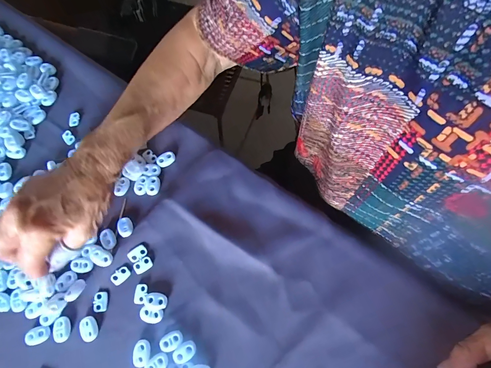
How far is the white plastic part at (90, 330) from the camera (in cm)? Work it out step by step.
Opposite edges: (89, 315), (89, 342)
Actual span ≈ 2.6 cm
Apparent span = 342 − 315 = 27 px
Focal length ≈ 280 px
Distance = focal length × actual span / apparent span = 280 × 2.6 / 27 = 27.0 cm
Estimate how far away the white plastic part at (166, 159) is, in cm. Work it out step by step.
Opposite edges: (156, 163), (175, 155)
Actual span ≈ 2.4 cm
Apparent span = √((175 − 156)² + (163 − 155)²) = 21 px
Distance = focal length × actual span / apparent span = 280 × 2.4 / 21 = 32.0 cm
